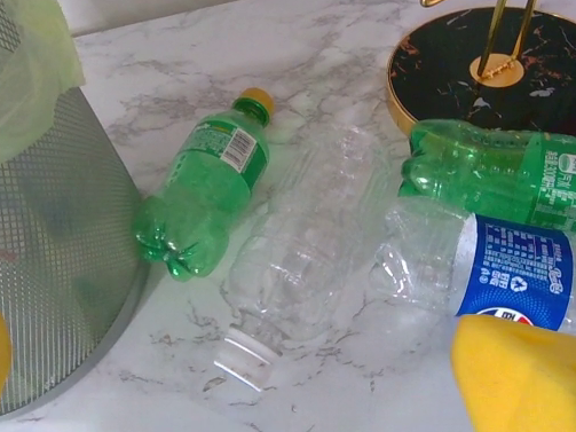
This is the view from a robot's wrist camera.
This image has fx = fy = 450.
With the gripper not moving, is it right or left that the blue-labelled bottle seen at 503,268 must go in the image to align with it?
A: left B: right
A: left
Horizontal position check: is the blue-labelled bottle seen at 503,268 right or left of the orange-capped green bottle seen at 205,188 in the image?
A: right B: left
A: right
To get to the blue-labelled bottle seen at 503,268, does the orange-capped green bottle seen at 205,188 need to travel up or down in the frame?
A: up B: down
B: down
